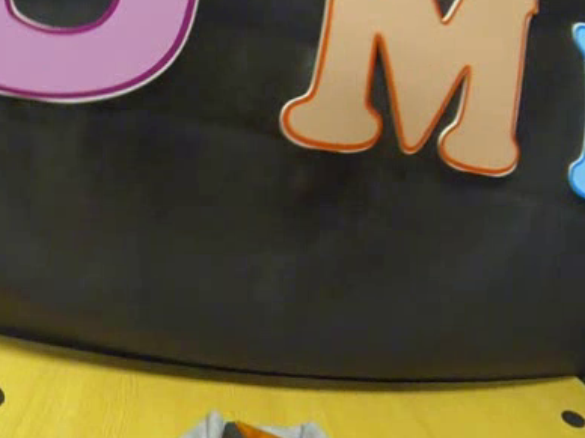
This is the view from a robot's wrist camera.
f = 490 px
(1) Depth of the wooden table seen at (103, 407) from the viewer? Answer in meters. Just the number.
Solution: 0.432
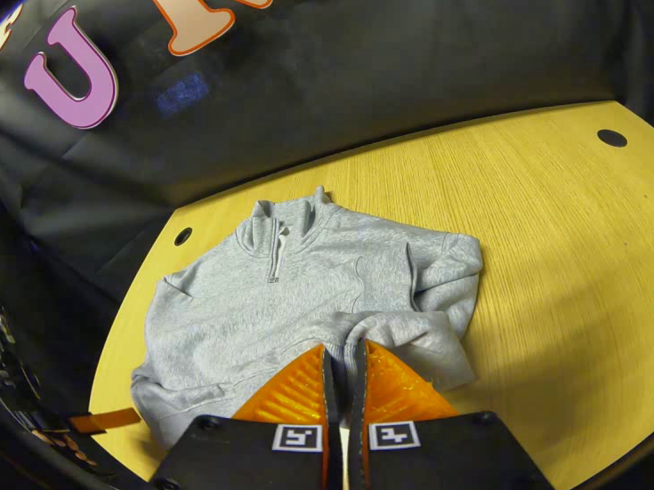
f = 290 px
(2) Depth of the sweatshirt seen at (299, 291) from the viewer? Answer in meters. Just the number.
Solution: 0.309
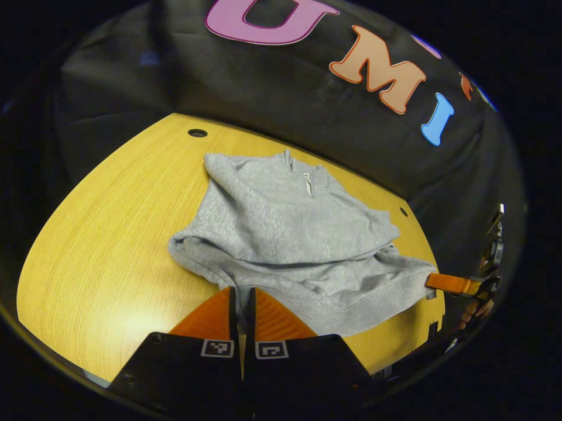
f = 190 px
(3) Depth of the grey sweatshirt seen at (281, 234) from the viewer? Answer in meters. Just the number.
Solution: 0.238
